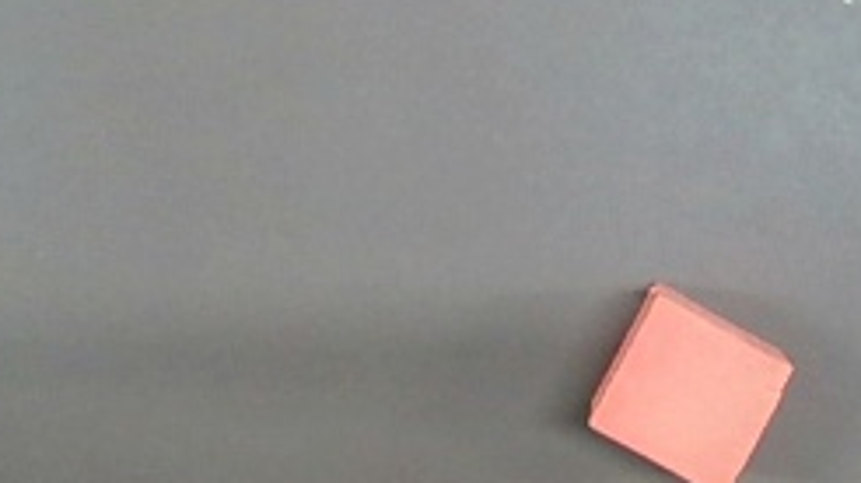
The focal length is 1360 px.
Scanning this image right to left, as in Arabic, would you reach the orange block near (694,383) before or after the centre?
[A] before
[B] after
[A]
The orange block near (694,383) would fall on which page of a book spread, left or right, if the image is printed mirrored?
[A] left
[B] right
[A]
